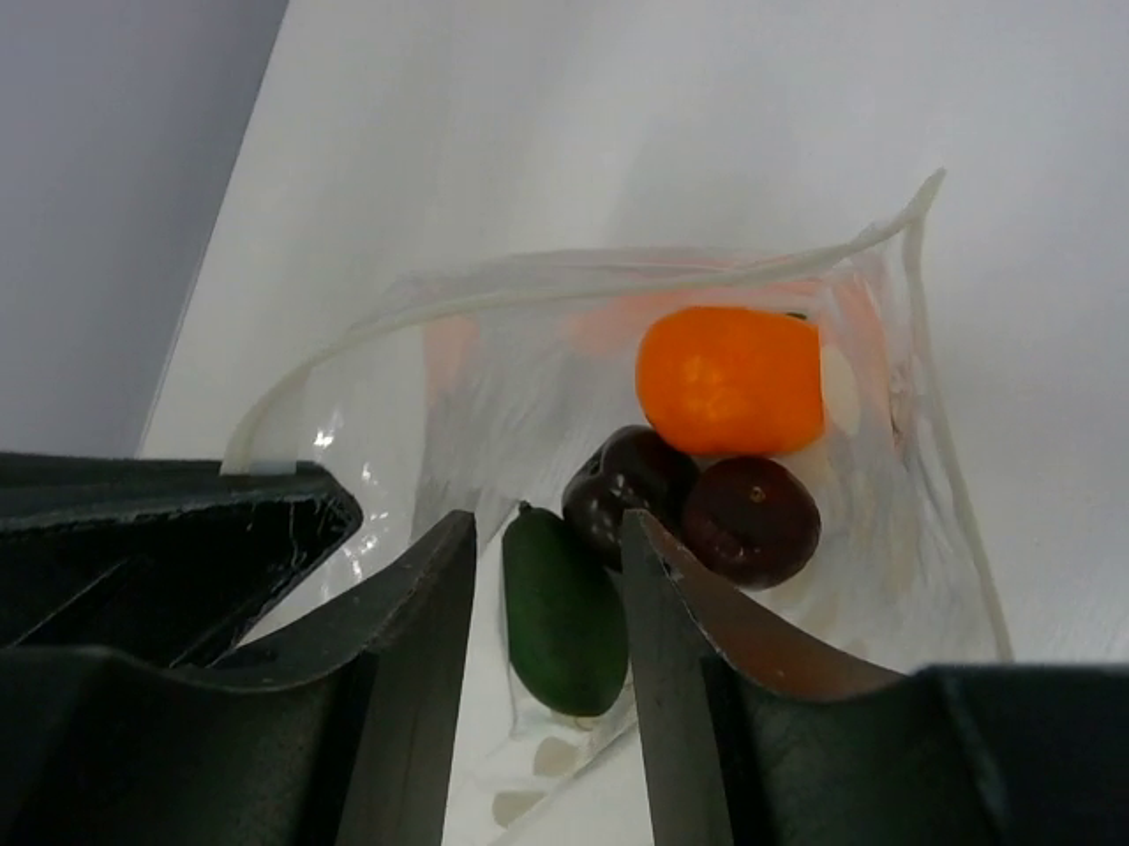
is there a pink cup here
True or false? False.
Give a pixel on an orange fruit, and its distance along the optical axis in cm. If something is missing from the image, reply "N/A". <729, 379>, 27.1 centimetres
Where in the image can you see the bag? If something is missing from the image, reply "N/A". <440, 379>
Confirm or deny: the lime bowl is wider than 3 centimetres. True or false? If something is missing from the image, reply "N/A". N/A
